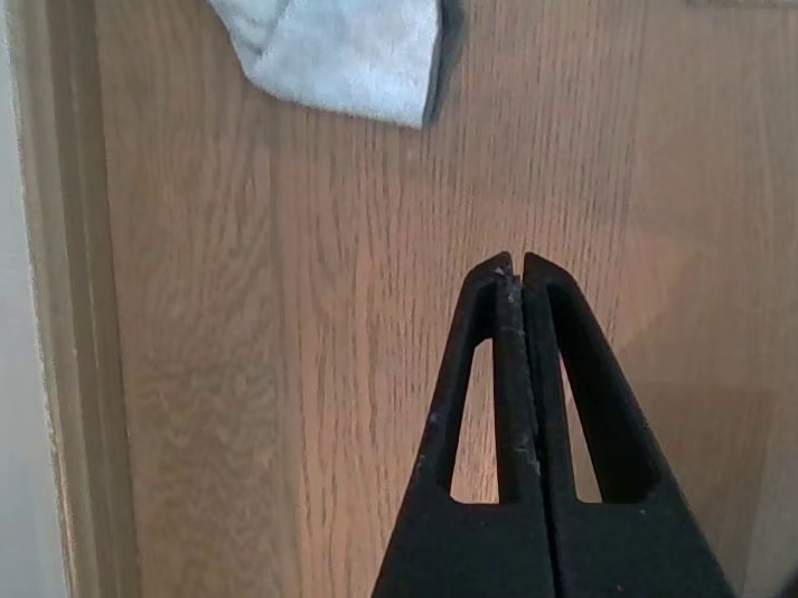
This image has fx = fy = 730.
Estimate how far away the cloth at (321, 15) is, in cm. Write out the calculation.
Real size ~ 14.4 cm
Edge pixels: (217, 15), (442, 15)
Size in pixels = 442 - 217 = 225 px
Depth = focal length * real size / size in pixels = 730 * 14.4 / 225 = 46.7 cm
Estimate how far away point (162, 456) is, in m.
0.577
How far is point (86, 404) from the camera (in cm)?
51.0
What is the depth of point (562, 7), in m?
0.490
